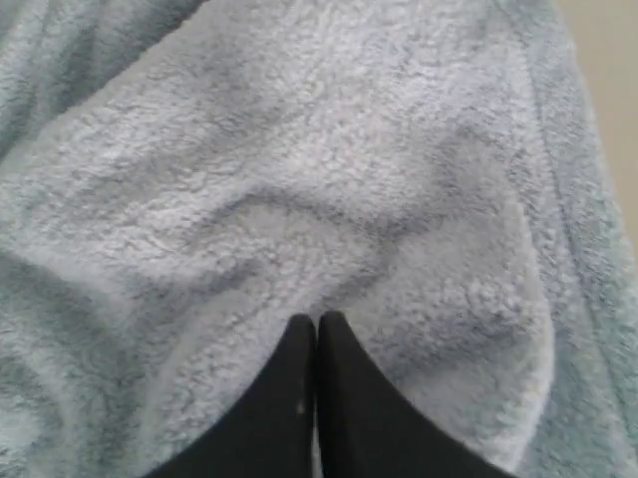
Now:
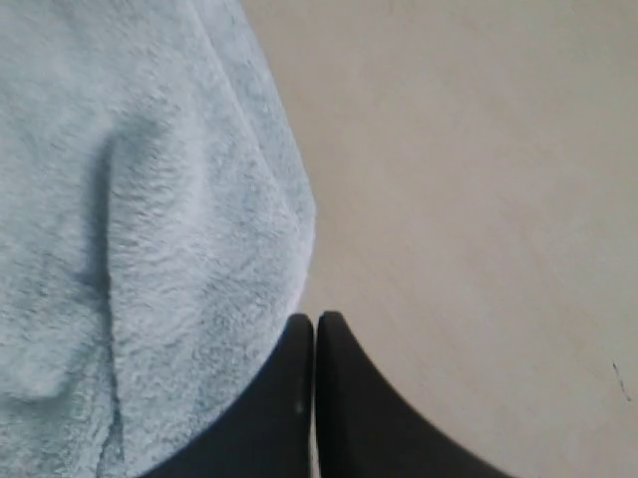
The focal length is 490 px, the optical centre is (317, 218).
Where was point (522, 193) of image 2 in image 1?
out of view
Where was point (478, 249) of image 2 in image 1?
out of view
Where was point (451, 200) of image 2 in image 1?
out of view
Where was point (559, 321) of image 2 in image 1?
out of view
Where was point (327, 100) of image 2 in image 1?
out of view
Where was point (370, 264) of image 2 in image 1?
out of view
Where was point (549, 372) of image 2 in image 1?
out of view
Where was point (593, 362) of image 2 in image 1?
out of view
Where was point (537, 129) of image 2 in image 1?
out of view
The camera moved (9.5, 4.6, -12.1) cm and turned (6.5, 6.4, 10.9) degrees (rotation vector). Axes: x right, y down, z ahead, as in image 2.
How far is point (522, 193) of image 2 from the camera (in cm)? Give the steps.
Match in image 1: out of view, so can't triangulate
Depth ≈ 28.9 cm
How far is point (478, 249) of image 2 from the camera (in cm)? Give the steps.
Match in image 1: out of view, so can't triangulate
Depth ≈ 28.5 cm
